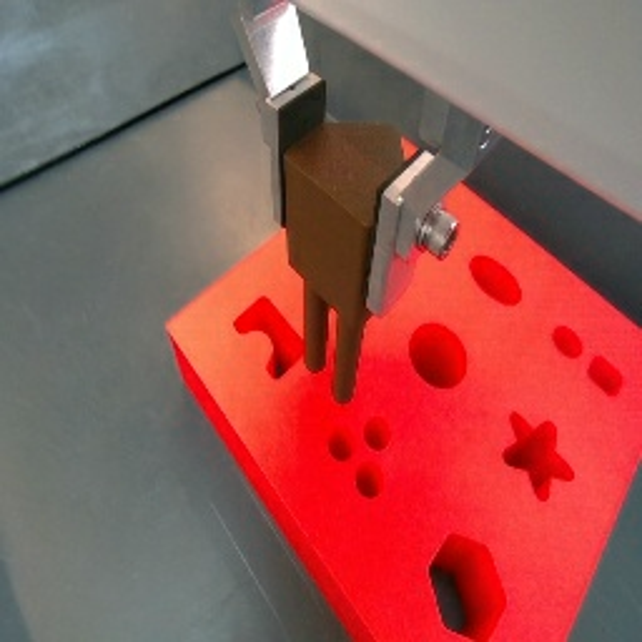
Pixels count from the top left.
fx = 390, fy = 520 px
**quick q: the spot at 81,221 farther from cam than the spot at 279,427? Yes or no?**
Yes

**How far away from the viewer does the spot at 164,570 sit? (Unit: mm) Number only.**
221

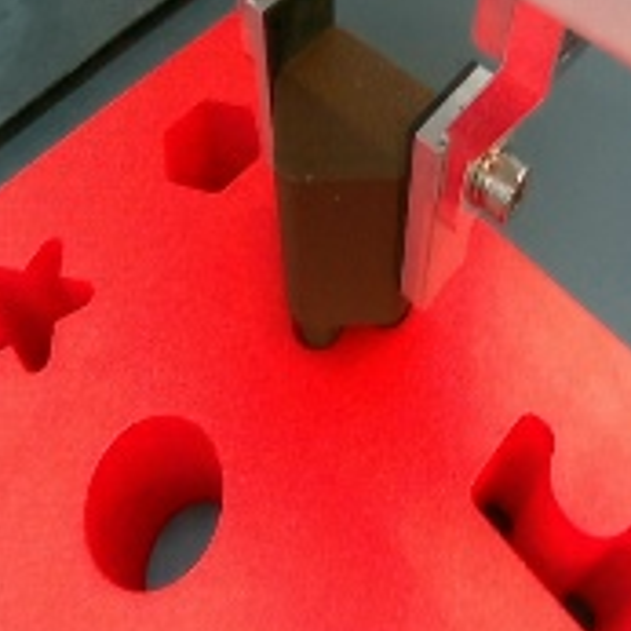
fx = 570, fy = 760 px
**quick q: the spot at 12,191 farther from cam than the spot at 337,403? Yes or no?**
Yes

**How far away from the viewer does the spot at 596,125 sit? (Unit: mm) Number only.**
259

